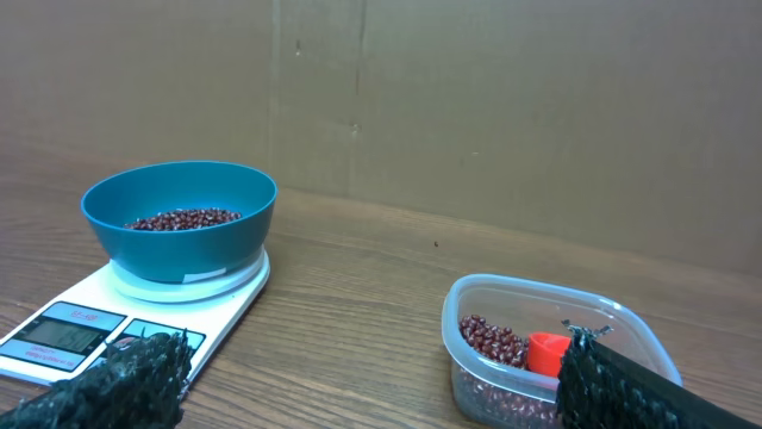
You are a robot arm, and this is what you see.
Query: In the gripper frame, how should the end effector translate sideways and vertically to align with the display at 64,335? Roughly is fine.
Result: Left 25 cm, down 14 cm.
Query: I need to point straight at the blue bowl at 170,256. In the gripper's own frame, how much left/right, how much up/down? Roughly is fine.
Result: Left 17 cm, down 9 cm.
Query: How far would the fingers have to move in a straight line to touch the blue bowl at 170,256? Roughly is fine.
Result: 27 cm.
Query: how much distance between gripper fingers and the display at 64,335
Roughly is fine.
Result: 33 cm.
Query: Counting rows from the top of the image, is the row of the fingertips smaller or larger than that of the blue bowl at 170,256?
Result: Larger.
